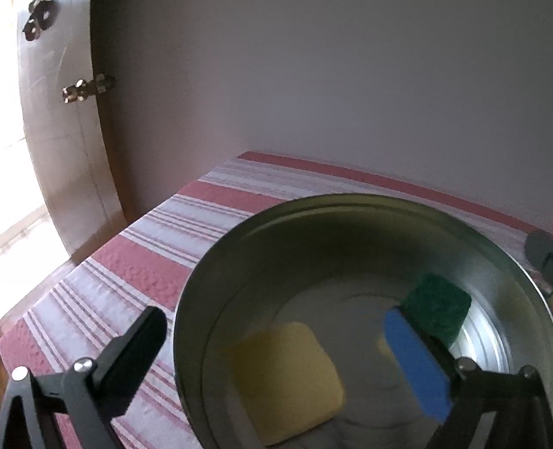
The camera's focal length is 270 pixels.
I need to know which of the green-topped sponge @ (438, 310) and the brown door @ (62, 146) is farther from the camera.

the brown door

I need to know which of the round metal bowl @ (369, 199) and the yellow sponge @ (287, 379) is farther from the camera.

the round metal bowl

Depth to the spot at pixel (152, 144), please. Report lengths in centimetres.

65.7 centimetres

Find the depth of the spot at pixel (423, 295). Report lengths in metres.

0.169 metres

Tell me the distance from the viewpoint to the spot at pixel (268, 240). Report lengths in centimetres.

20.6 centimetres

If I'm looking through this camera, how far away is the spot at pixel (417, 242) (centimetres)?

20.9 centimetres

